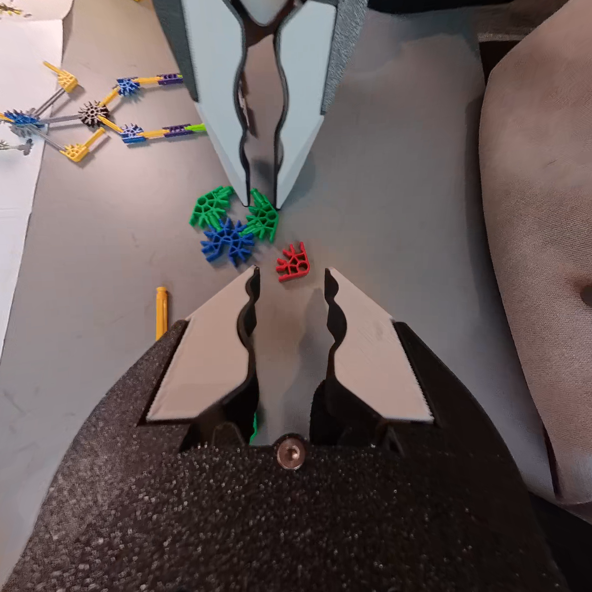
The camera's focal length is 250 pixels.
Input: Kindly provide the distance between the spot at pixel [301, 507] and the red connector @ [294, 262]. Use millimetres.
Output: around 151 mm
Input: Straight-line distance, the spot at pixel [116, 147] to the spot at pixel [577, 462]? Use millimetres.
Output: around 369 mm
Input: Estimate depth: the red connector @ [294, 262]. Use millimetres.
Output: around 182 mm
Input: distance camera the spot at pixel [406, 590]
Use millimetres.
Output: around 37 mm
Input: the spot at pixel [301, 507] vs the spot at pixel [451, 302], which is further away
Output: the spot at pixel [451, 302]
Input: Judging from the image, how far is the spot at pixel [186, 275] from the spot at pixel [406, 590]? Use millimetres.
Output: around 180 mm
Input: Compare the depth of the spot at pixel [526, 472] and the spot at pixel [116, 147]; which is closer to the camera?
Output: the spot at pixel [526, 472]
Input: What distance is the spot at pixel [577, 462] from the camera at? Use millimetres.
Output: around 132 mm
